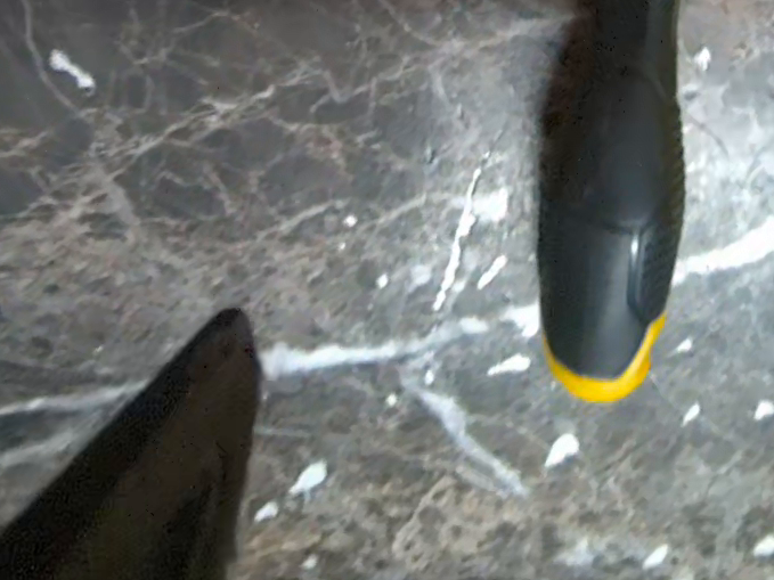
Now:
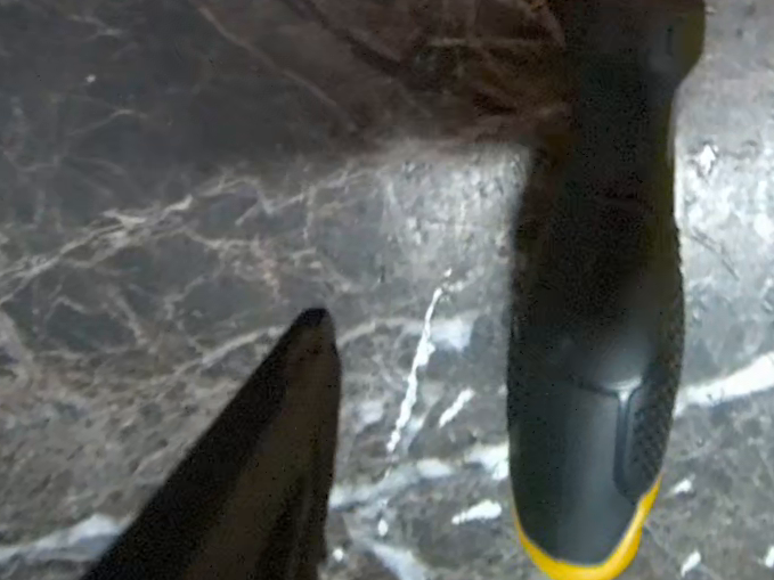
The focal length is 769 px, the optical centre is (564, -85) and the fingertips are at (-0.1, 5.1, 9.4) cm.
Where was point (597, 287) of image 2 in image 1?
[615, 147]
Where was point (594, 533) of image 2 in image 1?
[611, 351]
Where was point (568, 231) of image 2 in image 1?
[589, 108]
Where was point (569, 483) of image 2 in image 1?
[590, 308]
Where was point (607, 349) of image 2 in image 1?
[622, 194]
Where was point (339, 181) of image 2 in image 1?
[396, 75]
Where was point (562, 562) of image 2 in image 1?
[584, 377]
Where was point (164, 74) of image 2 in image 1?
out of view
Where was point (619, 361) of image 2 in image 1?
[632, 204]
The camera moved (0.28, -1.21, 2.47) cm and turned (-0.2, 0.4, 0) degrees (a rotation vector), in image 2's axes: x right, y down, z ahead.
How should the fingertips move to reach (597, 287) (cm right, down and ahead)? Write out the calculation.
Same point in image 1: (615, 147)
Lens distortion: small
With the camera's turn undone = (615, 147) rotated by (0.2, -0.4, 0) degrees = (610, 144)
Shift in y = 144 − 287 = -143 px
Pixels from centre = 144 − (-85) = 229 px
Depth = (focal length × move down − pixels from centre × move ahead) / shift = (769 × (-1.21) − 229 × 2.47) / (-143) = (-930.49 − 565.63) / (-143) = -1496.12 / (-143) = 10.5 cm
Right of the camera ≈ 0.5 cm
Down from the camera ≈ 4.8 cm
From the fingertips = (right, down, depth) − fingertips = (0.5, 4.8, 10.5) − (-0.1, 5.1, 9.4) = (0.6, -0.3, 1.1) cm
Between the fingers? maybe
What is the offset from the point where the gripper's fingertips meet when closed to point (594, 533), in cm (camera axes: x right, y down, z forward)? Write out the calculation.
Same point in image 1: (611, 351)
Lens distortion: small
With the camera's turn undone = (611, 351) rotated by (0.2, -0.4, 0) degrees = (606, 347)
Shift in y = 347 − 533 = -186 px
Pixels from centre = 347 − (-85) = 432 px
Depth = (focal length × move down − pixels from centre × move ahead) / shift = (769 × (-1.21) − 432 × 2.47) / (-186) = (-930.49 − 1067.04) / (-186) = -1997.53 / (-186) = 10.7 cm
Right of the camera ≈ 0.4 cm
Down from the camera ≈ 8.0 cm
From the fingertips = (right, down, depth) − fingertips = (0.4, 8.0, 10.7) − (-0.1, 5.1, 9.4) = (0.5, 2.9, 1.3) cm
Between the fingers? no
